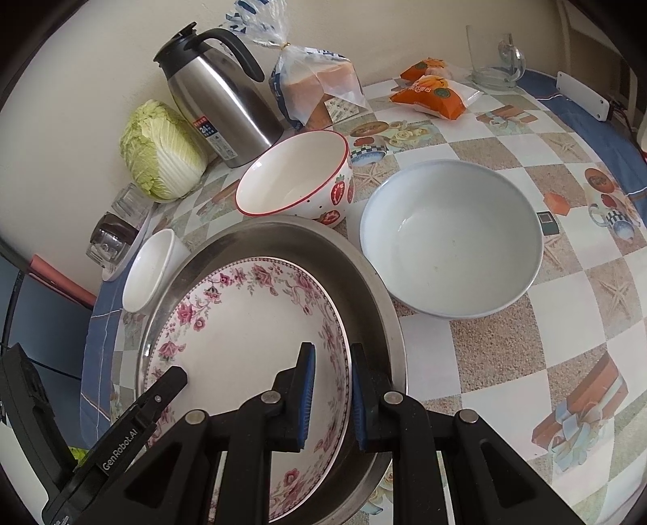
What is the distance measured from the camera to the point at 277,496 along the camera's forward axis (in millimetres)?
98

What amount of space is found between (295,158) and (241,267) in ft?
0.464

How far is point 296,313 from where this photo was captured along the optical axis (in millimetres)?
158

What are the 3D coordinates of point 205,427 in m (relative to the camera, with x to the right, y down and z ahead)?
(-0.038, 0.044, 0.060)

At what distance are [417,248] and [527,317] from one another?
98 mm

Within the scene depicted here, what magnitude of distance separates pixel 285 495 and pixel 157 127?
503mm

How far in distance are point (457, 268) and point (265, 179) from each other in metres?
0.203

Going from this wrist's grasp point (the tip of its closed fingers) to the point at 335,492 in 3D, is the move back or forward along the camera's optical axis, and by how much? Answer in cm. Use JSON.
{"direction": "back", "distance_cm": 4.2}

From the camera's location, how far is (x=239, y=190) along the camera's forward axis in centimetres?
22.0

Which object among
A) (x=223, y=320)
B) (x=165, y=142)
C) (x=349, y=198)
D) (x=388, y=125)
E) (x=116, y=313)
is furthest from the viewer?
(x=116, y=313)

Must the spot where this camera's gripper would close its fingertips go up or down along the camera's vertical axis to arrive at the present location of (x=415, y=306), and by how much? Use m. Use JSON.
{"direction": "up", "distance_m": 0.026}

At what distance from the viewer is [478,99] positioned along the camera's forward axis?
0.241 metres

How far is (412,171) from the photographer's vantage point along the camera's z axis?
157 mm

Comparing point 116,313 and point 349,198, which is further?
point 116,313

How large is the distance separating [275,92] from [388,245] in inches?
12.02

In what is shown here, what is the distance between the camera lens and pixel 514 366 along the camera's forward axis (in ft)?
0.410

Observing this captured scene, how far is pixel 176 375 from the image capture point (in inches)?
6.36

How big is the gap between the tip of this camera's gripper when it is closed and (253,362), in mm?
66

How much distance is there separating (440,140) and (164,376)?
0.360 meters

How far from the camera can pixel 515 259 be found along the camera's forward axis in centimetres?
12.3

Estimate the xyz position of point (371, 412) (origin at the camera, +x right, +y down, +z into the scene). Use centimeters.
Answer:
(1.4, 4.2, 7.3)

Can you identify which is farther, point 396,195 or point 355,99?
point 355,99

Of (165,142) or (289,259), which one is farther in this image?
(165,142)

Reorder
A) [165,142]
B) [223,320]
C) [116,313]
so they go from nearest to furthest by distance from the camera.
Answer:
[223,320]
[165,142]
[116,313]

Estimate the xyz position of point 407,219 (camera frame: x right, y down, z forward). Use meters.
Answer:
(0.057, -0.047, 0.169)

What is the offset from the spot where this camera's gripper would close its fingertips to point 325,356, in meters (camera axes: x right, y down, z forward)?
(-0.003, 0.004, 0.006)

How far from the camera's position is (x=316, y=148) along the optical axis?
8.89 inches
